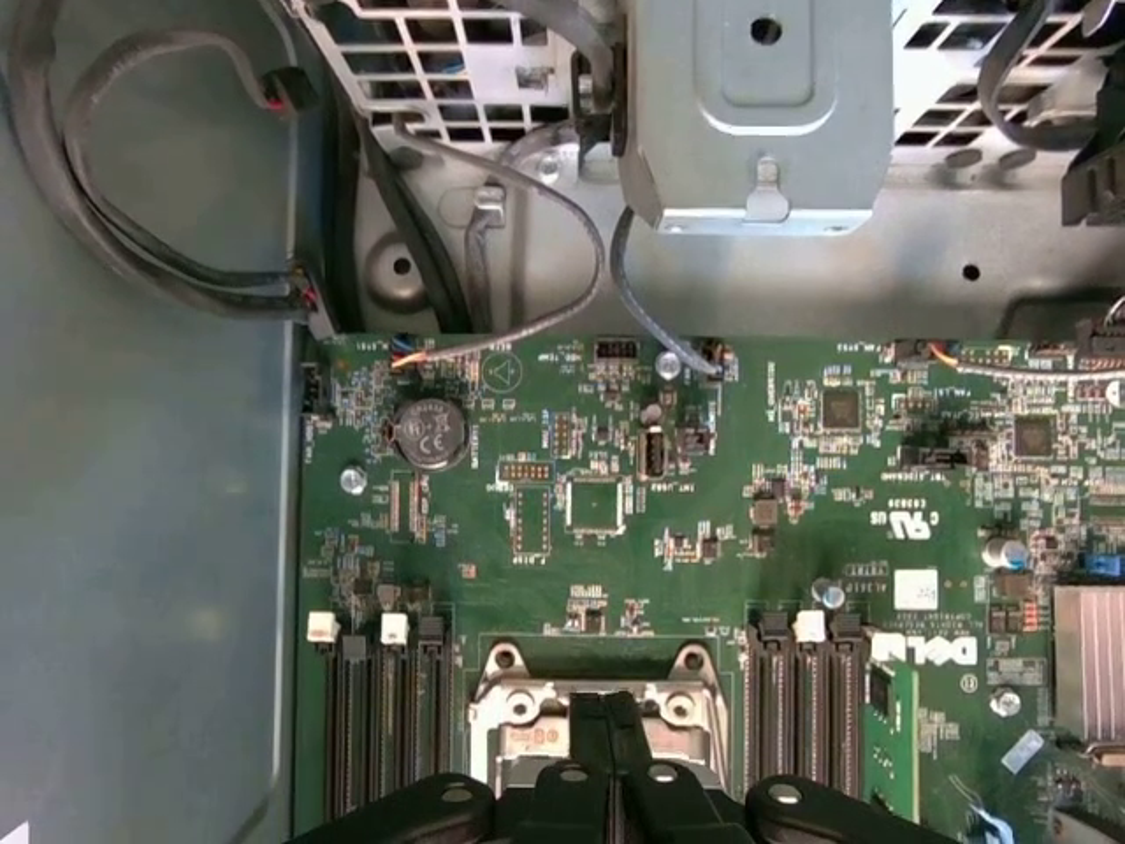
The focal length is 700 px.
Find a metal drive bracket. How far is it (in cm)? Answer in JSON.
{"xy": [758, 123], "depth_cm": 13.0}
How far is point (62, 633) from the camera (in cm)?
11.5
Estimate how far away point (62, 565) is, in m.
0.115
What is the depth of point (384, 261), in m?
0.225
